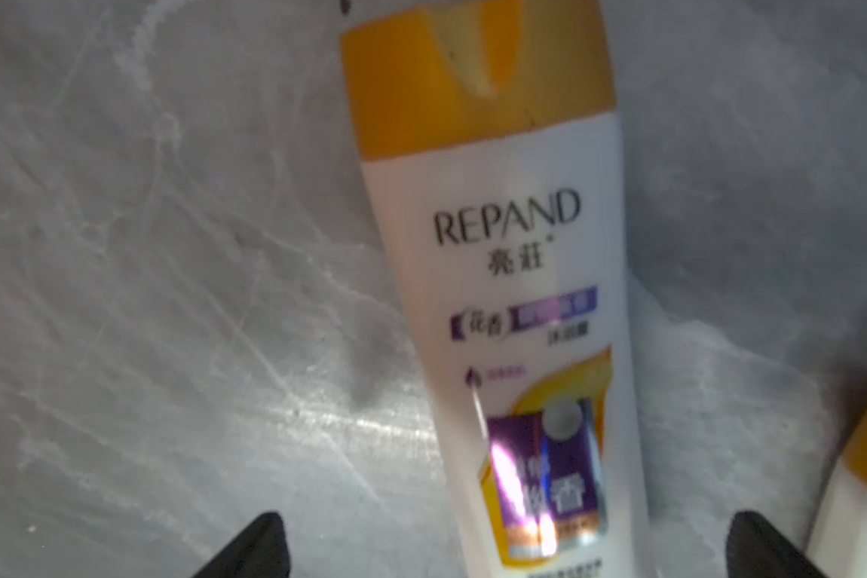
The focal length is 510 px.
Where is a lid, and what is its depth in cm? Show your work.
Position in the image: (490, 68)
Edges: (348, 93), (606, 45)
Size in pixels = sqrt((606 - 348)^2 + (93 - 45)^2) = 262 px
Physical size ≈ 4.0 cm
Depth = focal length * physical size / size in pixels = 510 * 4.0 / 262 = 7.8 cm
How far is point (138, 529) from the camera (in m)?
0.125
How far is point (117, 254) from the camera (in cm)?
10.5
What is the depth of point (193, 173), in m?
0.100
